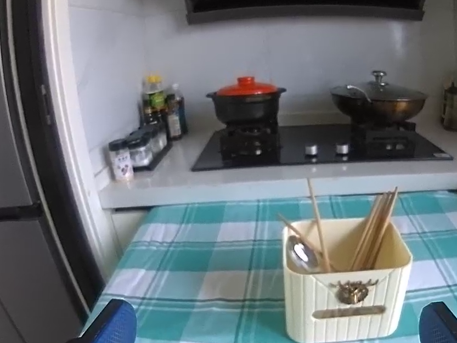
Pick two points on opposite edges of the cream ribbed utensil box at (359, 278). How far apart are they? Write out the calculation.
True span ≈ 15.4 cm
Edges: (284, 283), (409, 276)
Apparent span = sqrt((409 - 284)^2 + (283 - 276)^2) = 125 px
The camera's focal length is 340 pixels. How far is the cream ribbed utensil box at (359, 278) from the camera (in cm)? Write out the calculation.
Distance from the camera = focal length * true span / apparent span = 340 * 15.4 / 125 = 41.9 cm
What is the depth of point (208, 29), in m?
1.162
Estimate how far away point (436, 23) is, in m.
1.141
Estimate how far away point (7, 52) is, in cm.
57.8
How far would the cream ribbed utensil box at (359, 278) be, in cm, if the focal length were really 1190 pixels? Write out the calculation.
Distance from the camera = focal length * true span / apparent span = 1190 * 15.4 / 125 = 146.6 cm
